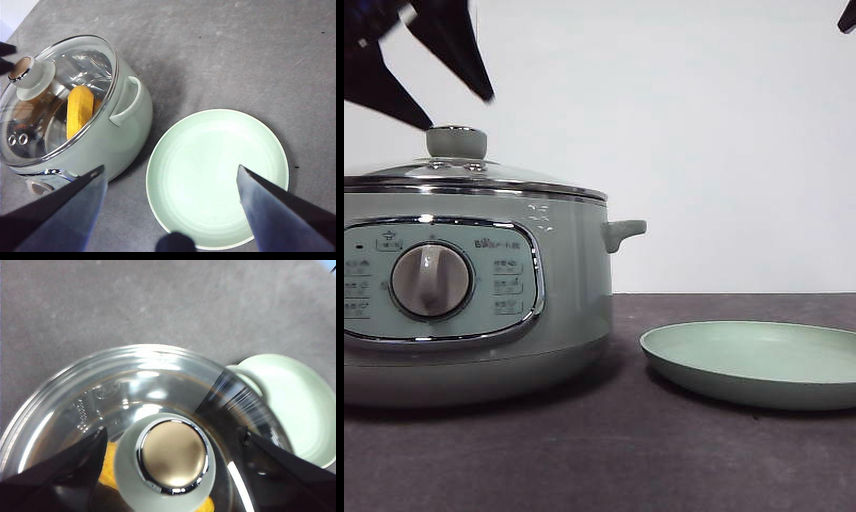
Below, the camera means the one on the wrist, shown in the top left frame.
- three-part gripper move to the plate located at column 209, row 174: right by 57 mm / down by 124 mm / forward by 189 mm
- distance, fingertips to the corn located at column 79, row 111: 316 mm
